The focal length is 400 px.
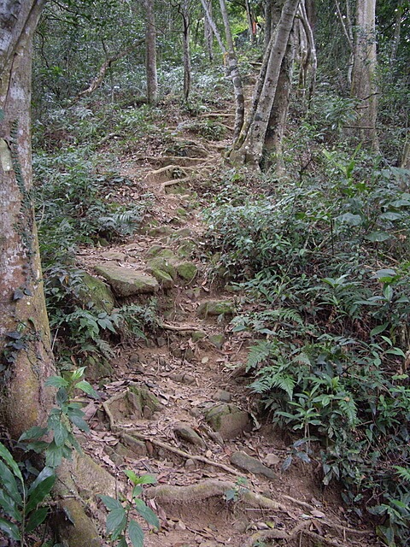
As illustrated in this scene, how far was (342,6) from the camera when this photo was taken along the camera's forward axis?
49.3 ft

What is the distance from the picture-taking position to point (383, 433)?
11.4 ft

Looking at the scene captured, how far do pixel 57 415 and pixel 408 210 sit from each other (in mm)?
4378

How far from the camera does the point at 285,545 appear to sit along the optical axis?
113 inches

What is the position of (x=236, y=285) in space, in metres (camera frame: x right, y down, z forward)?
(0.40, 0.15, 5.13)

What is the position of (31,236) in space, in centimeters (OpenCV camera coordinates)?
(-123, -26, 281)

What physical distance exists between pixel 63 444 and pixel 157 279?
3.03 meters

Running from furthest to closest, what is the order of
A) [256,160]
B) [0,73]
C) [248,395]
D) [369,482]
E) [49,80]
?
[49,80], [256,160], [248,395], [369,482], [0,73]

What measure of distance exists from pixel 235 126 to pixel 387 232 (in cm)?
551

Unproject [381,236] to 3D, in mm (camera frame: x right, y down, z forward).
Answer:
(1855, -391, 4180)

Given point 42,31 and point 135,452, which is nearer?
point 135,452

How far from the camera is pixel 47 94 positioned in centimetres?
1126

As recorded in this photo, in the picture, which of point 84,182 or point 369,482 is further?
point 84,182

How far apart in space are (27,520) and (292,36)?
8.94 metres

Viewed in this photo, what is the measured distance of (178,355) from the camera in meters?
4.63

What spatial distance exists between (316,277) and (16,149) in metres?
3.22

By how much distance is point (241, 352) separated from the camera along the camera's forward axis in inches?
175

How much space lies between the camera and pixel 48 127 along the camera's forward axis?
10000 millimetres

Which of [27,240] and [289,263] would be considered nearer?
[27,240]

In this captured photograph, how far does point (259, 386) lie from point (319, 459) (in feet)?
2.55

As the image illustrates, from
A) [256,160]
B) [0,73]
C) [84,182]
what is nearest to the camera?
[0,73]

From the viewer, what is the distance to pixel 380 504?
127 inches

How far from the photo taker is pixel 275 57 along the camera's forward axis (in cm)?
766
